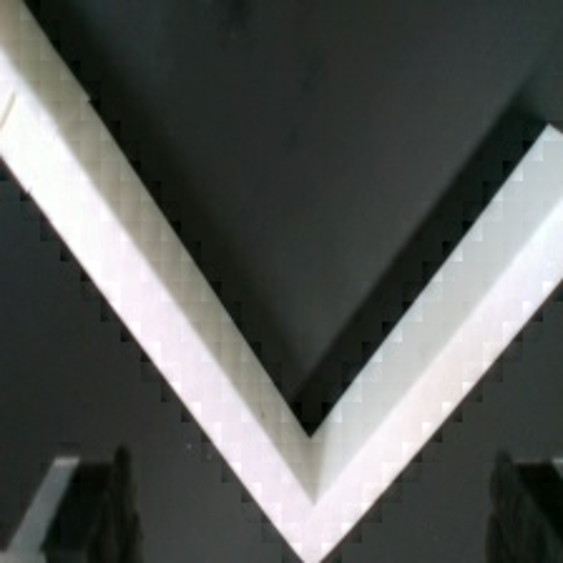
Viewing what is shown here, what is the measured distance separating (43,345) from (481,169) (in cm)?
22.7

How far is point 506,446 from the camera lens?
0.776 feet

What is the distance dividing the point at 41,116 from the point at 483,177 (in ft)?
0.637

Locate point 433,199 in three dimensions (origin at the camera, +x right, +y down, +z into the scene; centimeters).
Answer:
(7.3, -2.1, 19.7)

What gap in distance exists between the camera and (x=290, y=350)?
21.5cm

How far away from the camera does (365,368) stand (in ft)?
0.709

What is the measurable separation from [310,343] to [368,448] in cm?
4.3

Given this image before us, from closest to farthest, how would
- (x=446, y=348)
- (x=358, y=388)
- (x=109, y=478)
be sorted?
(x=109, y=478) → (x=446, y=348) → (x=358, y=388)

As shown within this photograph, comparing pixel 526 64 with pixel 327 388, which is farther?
pixel 327 388

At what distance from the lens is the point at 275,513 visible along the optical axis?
203 millimetres

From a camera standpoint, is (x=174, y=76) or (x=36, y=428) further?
(x=36, y=428)

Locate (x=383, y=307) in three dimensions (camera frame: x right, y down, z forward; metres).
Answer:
(0.052, 0.009, 0.211)

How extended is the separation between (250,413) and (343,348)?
0.190 feet

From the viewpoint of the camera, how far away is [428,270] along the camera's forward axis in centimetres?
20.6

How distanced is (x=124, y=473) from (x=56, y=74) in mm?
129

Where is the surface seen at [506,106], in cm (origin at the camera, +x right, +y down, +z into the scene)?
(10.3, -4.5, 18.7)

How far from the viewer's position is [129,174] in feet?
0.597

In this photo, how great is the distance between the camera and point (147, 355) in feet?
0.698

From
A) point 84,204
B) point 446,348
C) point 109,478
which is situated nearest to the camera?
point 109,478

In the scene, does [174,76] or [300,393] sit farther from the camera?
[300,393]

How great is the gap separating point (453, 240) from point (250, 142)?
106 mm

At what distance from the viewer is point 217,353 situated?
0.597 feet

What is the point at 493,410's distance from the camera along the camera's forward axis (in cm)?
23.0
